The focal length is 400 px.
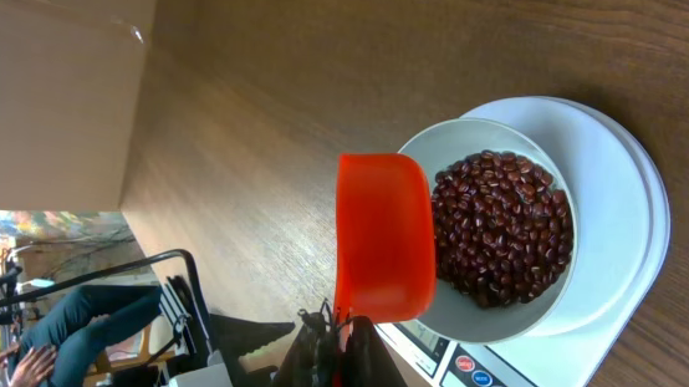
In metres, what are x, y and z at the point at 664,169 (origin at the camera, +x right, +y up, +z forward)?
(0.179, 0.013, 0.222)

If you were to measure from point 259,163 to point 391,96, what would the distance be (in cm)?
21.7

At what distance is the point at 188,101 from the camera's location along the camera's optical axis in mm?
669

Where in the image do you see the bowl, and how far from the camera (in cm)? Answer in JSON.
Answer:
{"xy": [499, 238], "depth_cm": 23.9}

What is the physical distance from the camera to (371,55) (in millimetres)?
381

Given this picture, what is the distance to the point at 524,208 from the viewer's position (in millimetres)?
231

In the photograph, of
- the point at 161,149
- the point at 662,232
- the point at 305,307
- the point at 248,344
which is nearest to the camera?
the point at 662,232

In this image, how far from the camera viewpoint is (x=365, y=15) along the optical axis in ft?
1.273

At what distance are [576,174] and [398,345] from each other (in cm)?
19.3

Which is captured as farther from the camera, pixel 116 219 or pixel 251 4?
pixel 116 219

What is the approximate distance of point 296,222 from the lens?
0.456m

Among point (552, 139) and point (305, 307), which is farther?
point (305, 307)

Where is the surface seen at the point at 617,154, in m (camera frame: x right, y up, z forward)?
(0.141, 0.020, 0.207)

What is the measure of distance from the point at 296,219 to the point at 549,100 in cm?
29.5

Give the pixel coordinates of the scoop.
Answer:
(382,253)

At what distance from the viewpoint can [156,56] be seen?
783 millimetres

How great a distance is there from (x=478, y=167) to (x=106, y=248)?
103.01 inches

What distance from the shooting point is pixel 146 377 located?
463 mm

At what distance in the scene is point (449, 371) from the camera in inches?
11.68
